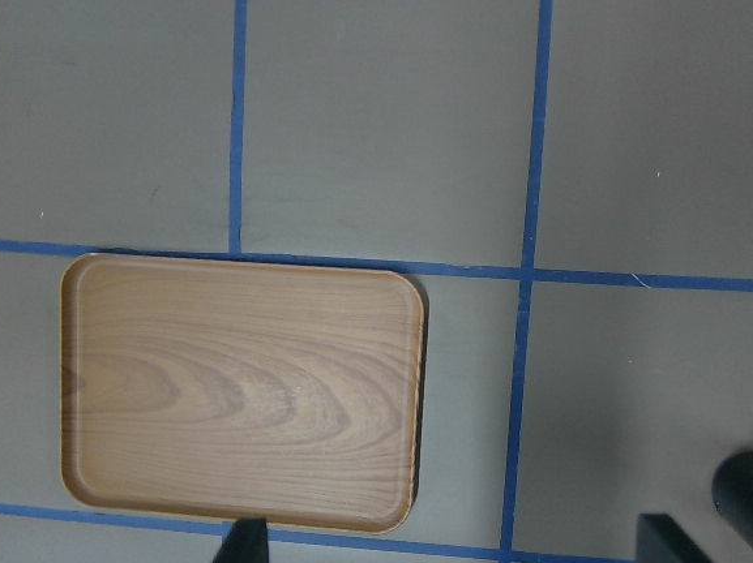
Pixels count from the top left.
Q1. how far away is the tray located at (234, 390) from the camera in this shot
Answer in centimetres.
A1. About 51.9 cm

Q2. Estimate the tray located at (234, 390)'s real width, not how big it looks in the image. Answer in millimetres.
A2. About 311 mm

